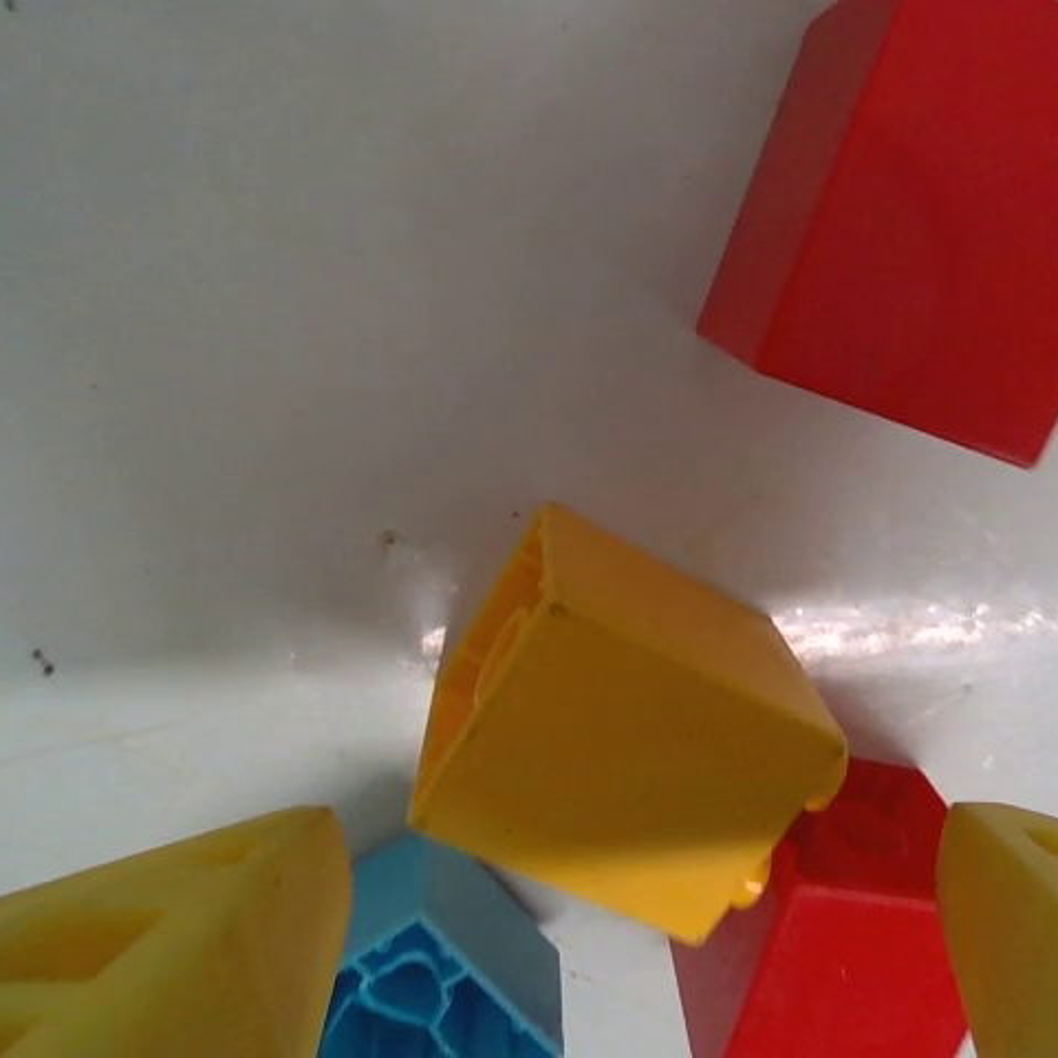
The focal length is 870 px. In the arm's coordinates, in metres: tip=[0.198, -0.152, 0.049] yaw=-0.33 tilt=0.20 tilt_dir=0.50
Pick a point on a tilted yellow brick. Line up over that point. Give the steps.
Tilted yellow brick: at (618, 739)
Spot straight below the gripper: (639, 839)
Gap right in the picture ≈ -0.002 m
Gap up in the picture ≈ 0.013 m
Picture right, in the arm's axes = (cos(yaw), sin(yaw)) = (cos(-0.33), sin(-0.33)) = (0.946, -0.324)
Picture up, in the arm's axes = (-sin(yaw), cos(yaw)) = (0.324, 0.946)
Move = gap right × picture right + gap up × picture up = -0.002 × (0.946, -0.324) + 0.013 × (0.324, 0.946) = (0.002, 0.013) m
New position = tip + move = (0.198, -0.152) + (0.002, 0.013) = (0.200, -0.139) m
Length of the move = √(0.002² + 0.013²) = 0.013 m
Lined up before moving (within 0.02 m)? 0.013 < 0.02, so yes
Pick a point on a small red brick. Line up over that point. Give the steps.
Small red brick: at (838, 935)
Spot straight below the gripper: (639, 839)
Gap right in the picture ≈ 0.025 m
Gap up in the picture ≈ -0.017 m
Picture right, in the arm's axes = (cos(yaw), sin(yaw)) = (cos(-0.33), sin(-0.33)) = (0.946, -0.324)
Picture up, in the arm's axes = (-sin(yaw), cos(yaw)) = (0.324, 0.946)
Move = gap right × picture right + gap up × picture up = 0.025 × (0.946, -0.324) + (-0.017) × (0.324, 0.946) = (0.018, -0.024) m
New position = tip + move = (0.198, -0.152) + (0.018, -0.024) = (0.216, -0.176) m
Length of the move = √(0.018² + (-0.024)²) = 0.030 m
Lined up before moving (within 0.02 m)? 0.030 ≥ 0.02, so no
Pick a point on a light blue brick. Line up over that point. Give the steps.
Light blue brick: at (437, 979)
Spot straight below the gripper: (639, 839)
Gap right in the picture ≈ -0.026 m
Gap up in the picture ≈ -0.038 m
Picture right, in the arm's axes = (cos(yaw), sin(yaw)) = (cos(-0.33), sin(-0.33)) = (0.946, -0.324)
Picture up, in the arm's axes = (-sin(yaw), cos(yaw)) = (0.324, 0.946)
Move = gap right × picture right + gap up × picture up = -0.026 × (0.946, -0.324) + (-0.038) × (0.324, 0.946) = (-0.037, -0.028) m
New position = tip + move = (0.198, -0.152) + (-0.037, -0.028) = (0.161, -0.180) m
Length of the move = √((-0.037)² + (-0.028)²) = 0.046 m
Lined up before moving (within 0.02 m)? 0.046 ≥ 0.02, so no
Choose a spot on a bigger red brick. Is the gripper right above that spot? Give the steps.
Bigger red brick: at (957, 221)
Spot straight below the gripper: (639, 839)
Gap right in the picture ≈ 0.030 m
Gap up in the picture ≈ 0.064 m
Picture right, in the arm's axes = (cos(yaw), sin(yaw)) = (cos(-0.33), sin(-0.33)) = (0.946, -0.324)
Picture up, in the arm's axes = (-sin(yaw), cos(yaw)) = (0.324, 0.946)
Move = gap right × picture right + gap up × picture up = 0.030 × (0.946, -0.324) + 0.064 × (0.324, 0.946) = (0.049, 0.051) m
New position = tip + move = (0.198, -0.152) + (0.049, 0.051) = (0.247, -0.101) m
Length of the move = √(0.049² + 0.051²) = 0.071 m
Lined up (within 0.02 m)? 0.071 ≥ 0.02, so no
